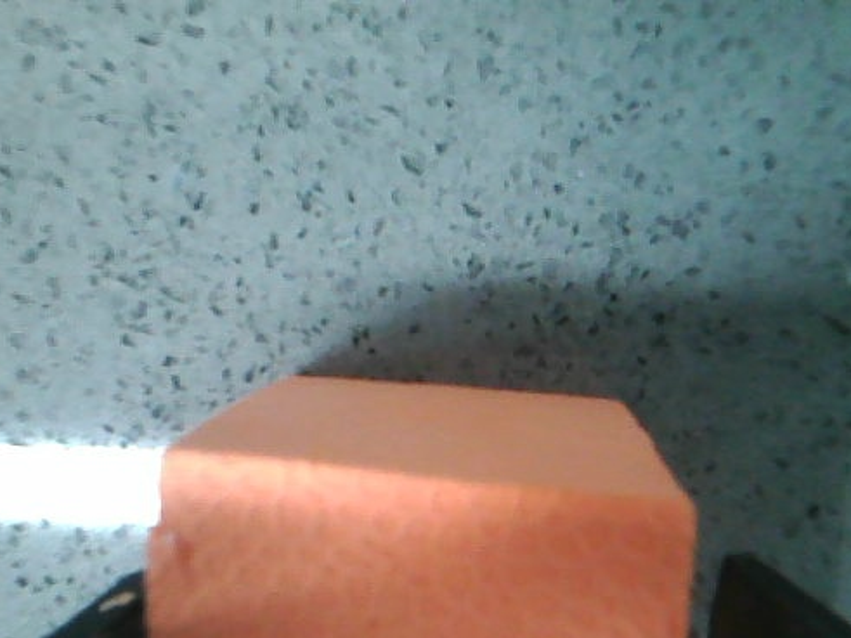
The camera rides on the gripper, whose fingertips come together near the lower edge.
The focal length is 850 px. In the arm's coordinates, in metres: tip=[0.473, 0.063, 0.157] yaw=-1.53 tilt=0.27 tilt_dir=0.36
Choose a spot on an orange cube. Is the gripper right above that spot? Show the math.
Orange cube: pixel (420, 605)
Spot straight below the gripper: (460, 630)
Offset right in the image ≈ -0.003 m
Offset up in the image ≈ 0.012 m
Image right, in the arm's axes = (cos(yaw), sin(yaw)) = (cos(-1.53), sin(-1.53)) = (0.041, -0.999)
Image up, in the arm's axes = (-sin(yaw), cos(yaw)) = (0.999, 0.041)
Move = offset right × image right + offset up × image up = -0.003 × (0.041, -0.999) + 0.012 × (0.999, 0.041) = (0.012, 0.003) m
New position = tip + move = (0.473, 0.063) + (0.012, 0.003) = (0.485, 0.066) m
Length of the move = √(0.012² + 0.003²) = 0.012 m
Lined up (within 0.02 m)? 0.012 < 0.02, so yes
